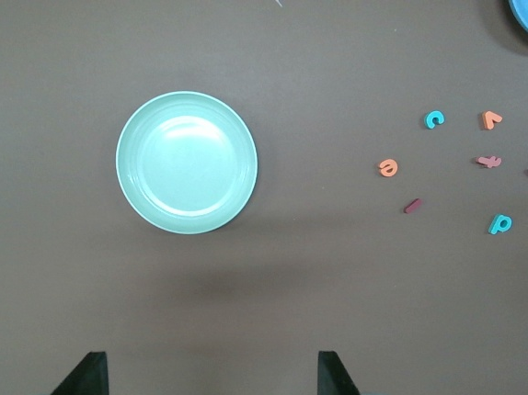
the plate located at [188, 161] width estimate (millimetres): 197
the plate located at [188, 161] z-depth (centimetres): 51.5
